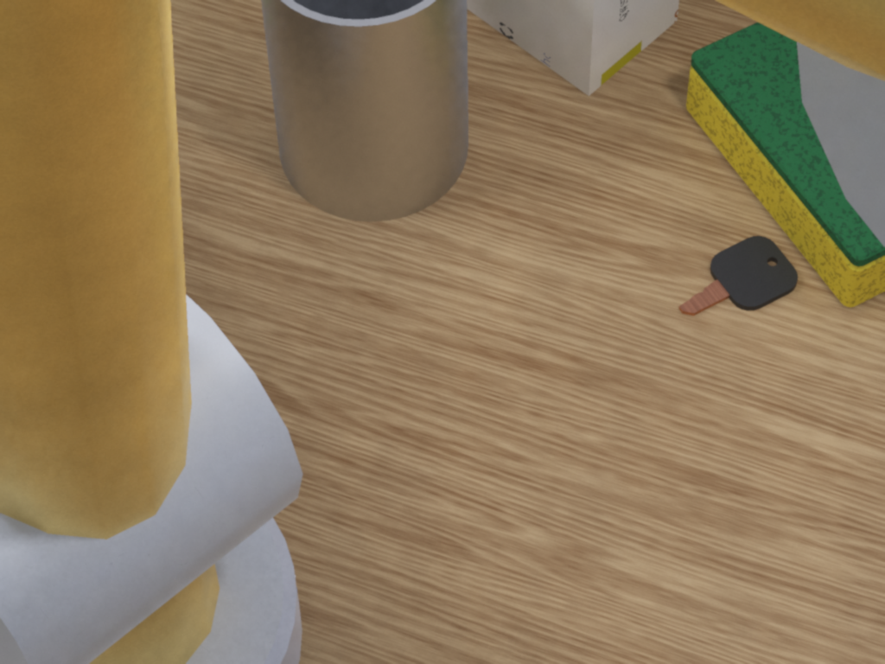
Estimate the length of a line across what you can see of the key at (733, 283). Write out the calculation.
Actual span ≈ 4.6 cm
Edges: (680, 310), (786, 257)
Span in the image = sqrt((786 - 680)^2 + (310 - 257)^2) = 119 px
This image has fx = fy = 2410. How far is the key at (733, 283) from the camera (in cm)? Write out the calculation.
Distance from the camera = focal length * actual span / span in the image = 2410 * 4.6 / 119 = 93.2 cm
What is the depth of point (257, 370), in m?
0.881
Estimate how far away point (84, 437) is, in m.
0.623
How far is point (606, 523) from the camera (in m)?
0.844
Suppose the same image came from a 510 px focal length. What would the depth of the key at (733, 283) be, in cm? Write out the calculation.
Distance from the camera = focal length * actual span / span in the image = 510 * 4.6 / 119 = 19.7 cm
